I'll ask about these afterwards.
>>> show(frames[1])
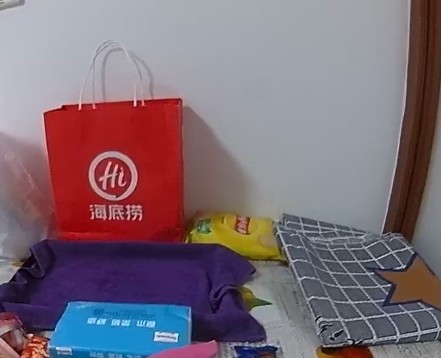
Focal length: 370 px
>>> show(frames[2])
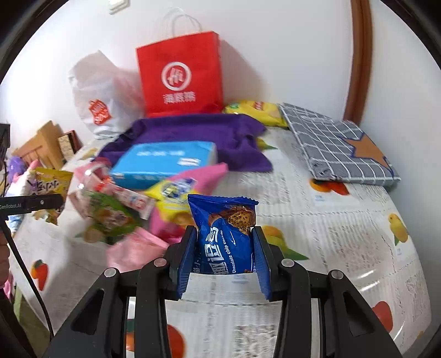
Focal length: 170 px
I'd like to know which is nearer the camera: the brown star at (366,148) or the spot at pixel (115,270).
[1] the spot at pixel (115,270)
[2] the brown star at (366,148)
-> [1]
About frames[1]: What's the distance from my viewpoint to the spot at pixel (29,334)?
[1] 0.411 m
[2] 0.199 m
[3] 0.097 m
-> [1]
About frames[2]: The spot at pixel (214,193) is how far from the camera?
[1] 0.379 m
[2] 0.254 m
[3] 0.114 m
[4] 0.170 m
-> [2]
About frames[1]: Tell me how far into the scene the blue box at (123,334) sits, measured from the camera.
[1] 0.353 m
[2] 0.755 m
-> [1]
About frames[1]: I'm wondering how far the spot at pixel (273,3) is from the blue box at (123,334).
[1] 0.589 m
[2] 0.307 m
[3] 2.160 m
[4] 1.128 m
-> [1]
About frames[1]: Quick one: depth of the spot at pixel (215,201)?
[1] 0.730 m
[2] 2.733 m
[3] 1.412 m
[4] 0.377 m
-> [1]
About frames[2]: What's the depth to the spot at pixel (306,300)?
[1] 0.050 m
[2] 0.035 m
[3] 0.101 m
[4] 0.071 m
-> [1]
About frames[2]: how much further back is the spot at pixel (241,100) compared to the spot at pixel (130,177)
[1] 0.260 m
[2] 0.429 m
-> [1]
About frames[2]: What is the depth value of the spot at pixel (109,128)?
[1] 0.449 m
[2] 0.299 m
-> [1]
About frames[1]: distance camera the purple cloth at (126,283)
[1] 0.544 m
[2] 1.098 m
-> [1]
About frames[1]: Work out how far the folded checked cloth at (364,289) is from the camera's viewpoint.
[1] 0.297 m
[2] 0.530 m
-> [2]
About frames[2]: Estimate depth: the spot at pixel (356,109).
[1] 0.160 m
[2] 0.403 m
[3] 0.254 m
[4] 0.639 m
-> [2]
